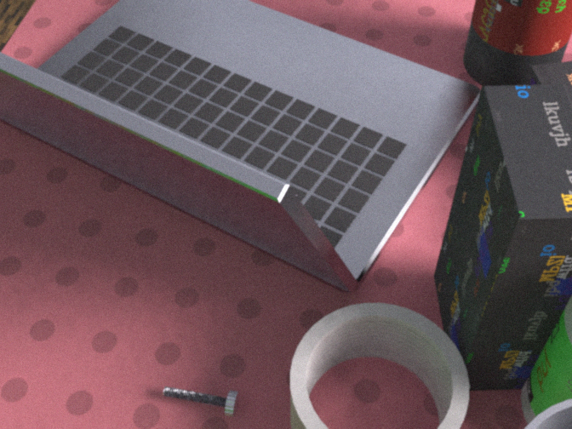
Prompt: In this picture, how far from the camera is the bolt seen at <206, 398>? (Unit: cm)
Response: 42.8 centimeters.

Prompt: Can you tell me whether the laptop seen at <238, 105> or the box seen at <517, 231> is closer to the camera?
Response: The box.

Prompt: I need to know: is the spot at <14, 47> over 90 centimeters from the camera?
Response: No.

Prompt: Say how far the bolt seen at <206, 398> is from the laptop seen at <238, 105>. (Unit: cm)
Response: 23.4 centimeters.

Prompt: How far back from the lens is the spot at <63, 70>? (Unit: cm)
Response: 59.8 centimeters.

